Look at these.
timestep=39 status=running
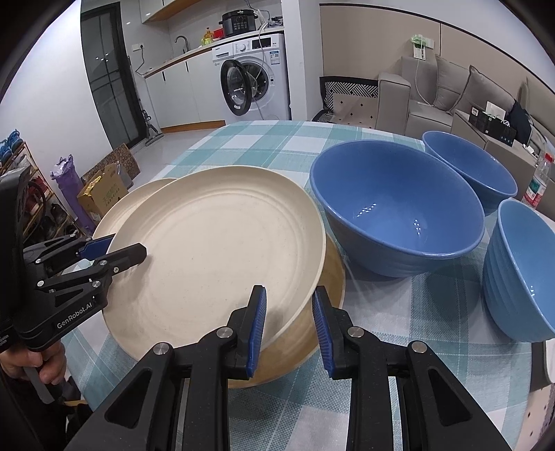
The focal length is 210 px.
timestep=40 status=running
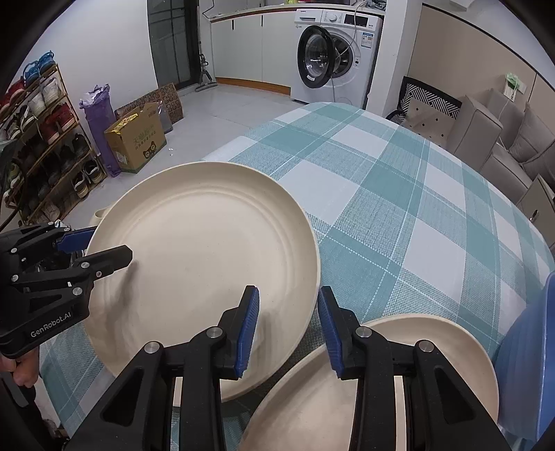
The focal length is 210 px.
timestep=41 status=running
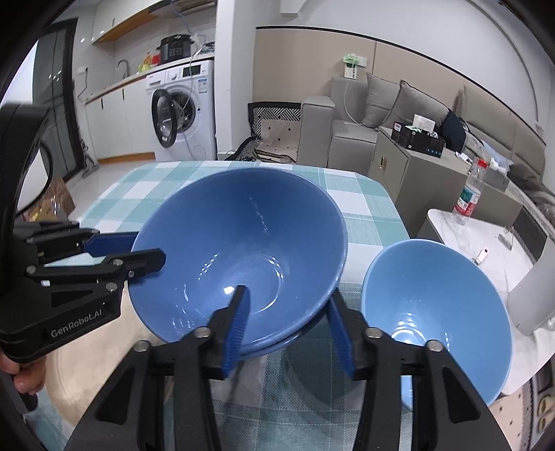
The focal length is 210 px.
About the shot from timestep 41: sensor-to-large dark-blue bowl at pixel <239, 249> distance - 21.4 cm.
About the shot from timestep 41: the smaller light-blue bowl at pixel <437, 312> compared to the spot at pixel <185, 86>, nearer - The smaller light-blue bowl at pixel <437, 312>.
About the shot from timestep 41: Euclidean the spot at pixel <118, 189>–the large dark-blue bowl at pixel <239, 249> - 43.6 cm.
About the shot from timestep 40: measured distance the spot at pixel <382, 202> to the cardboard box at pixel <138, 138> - 122.4 cm.
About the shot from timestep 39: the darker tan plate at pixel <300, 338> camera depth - 14.4 cm.
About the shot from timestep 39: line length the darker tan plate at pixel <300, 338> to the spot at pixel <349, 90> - 206.1 cm.
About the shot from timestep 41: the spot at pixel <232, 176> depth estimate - 19.8 cm.
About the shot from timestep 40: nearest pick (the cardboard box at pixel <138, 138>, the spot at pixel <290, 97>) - The cardboard box at pixel <138, 138>.
